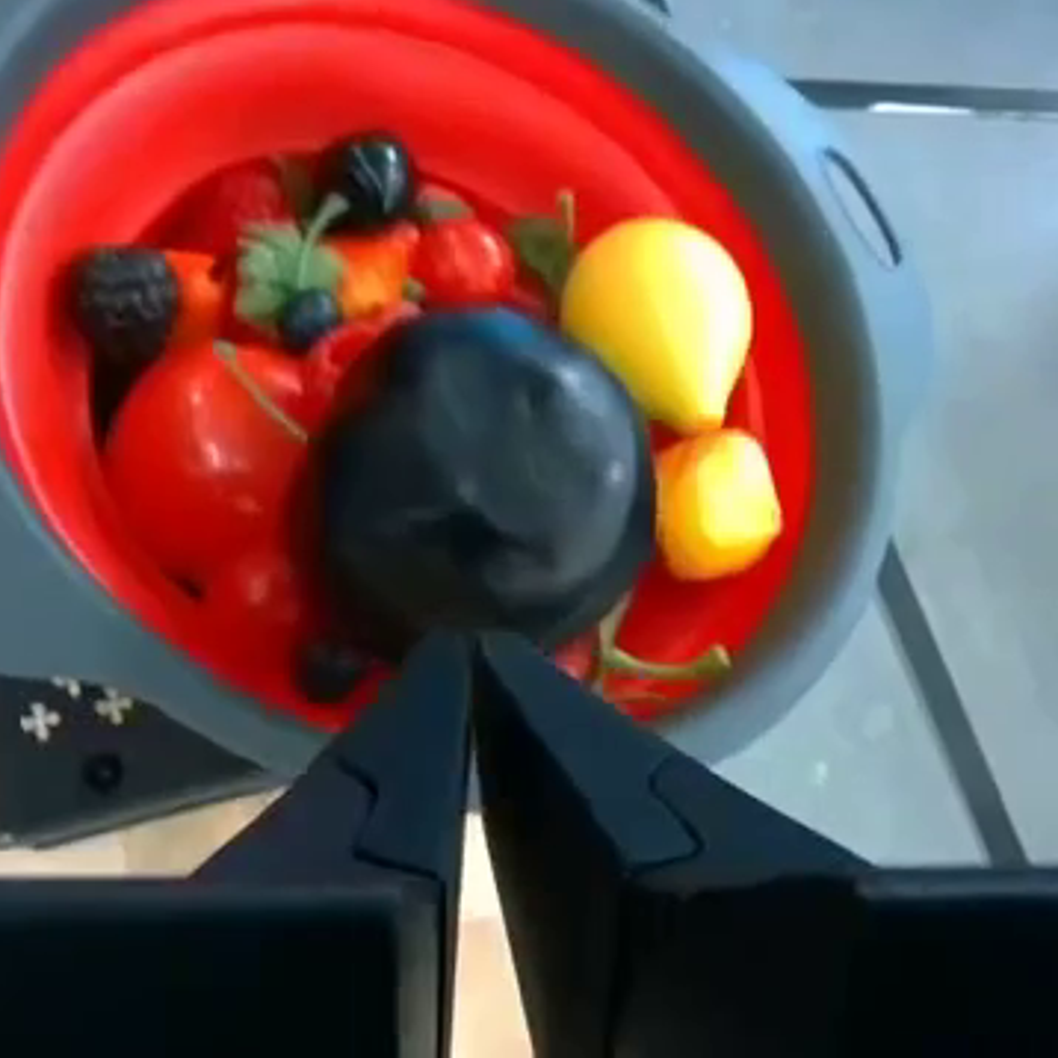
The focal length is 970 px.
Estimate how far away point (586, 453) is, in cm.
15.9
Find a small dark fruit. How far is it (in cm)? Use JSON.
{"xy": [332, 669], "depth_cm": 17.4}
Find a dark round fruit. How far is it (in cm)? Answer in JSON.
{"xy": [364, 166], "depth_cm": 22.3}
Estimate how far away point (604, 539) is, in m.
0.160
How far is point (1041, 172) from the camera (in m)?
2.140
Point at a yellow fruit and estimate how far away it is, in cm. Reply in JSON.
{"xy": [654, 299], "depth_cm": 21.6}
